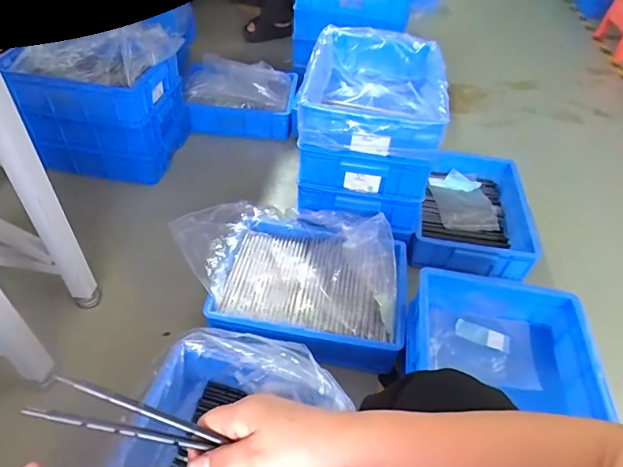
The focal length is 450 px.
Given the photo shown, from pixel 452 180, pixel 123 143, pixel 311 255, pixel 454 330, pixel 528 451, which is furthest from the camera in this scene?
pixel 452 180

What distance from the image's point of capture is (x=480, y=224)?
4.375 ft

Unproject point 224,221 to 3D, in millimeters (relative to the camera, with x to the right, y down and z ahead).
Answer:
(-222, -31, 1137)

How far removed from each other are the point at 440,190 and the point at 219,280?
0.780 metres

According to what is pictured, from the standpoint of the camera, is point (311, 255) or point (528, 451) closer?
point (528, 451)

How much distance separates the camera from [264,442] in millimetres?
317

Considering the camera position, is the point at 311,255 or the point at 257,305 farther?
the point at 311,255

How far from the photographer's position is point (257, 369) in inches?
31.98

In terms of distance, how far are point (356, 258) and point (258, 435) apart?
2.464ft

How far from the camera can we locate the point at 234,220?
1.132 meters

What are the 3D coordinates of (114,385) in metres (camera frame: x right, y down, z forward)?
(-0.409, 0.316, 0.927)

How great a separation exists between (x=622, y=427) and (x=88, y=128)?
1.436m

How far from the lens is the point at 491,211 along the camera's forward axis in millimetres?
1383

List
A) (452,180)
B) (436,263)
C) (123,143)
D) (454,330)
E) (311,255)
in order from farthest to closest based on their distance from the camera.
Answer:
(452,180) > (123,143) > (436,263) > (311,255) > (454,330)

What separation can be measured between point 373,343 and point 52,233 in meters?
0.674

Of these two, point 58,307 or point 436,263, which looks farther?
point 436,263

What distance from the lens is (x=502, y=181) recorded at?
152.1 centimetres

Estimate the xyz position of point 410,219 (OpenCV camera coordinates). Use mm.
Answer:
(250, -35, 1126)

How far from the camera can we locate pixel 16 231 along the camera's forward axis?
89.9 centimetres

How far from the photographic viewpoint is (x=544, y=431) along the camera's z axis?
13.15 inches

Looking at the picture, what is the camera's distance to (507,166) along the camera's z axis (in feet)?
4.917

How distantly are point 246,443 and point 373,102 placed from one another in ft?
3.393

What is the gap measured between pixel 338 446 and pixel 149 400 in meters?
0.584
